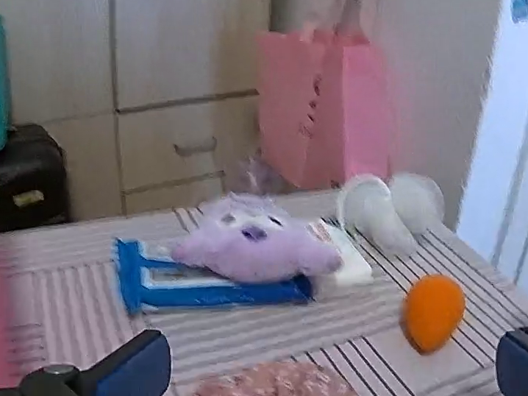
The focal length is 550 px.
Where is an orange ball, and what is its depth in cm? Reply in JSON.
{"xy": [432, 310], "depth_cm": 33.8}
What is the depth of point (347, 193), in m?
0.447
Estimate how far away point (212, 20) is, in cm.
108.6
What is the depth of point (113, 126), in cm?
106.7
